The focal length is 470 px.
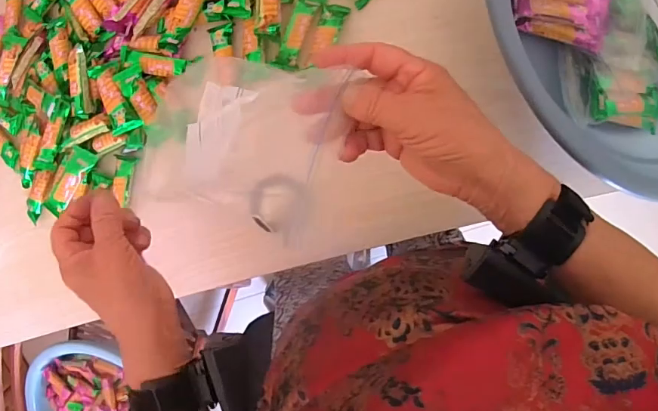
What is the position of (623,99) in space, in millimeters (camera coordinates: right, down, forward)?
(297, -123, 397)

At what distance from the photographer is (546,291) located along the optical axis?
30.1 centimetres

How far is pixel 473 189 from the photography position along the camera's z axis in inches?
11.41

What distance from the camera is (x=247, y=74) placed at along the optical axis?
1.037 feet

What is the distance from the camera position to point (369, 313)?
315 mm

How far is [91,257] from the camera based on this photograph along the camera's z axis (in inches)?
11.83

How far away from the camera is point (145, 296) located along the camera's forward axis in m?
0.30

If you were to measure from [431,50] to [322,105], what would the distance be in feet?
0.73

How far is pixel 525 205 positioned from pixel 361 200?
0.826ft

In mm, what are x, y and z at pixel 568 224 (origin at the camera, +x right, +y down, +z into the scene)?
(153, 7, 269)

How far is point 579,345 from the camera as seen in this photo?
0.20m

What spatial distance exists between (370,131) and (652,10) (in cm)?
34.0

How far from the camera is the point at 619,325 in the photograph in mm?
206

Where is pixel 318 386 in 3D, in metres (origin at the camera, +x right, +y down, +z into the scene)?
(-0.007, 0.119, 0.290)

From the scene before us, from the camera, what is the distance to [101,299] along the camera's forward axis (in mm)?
296
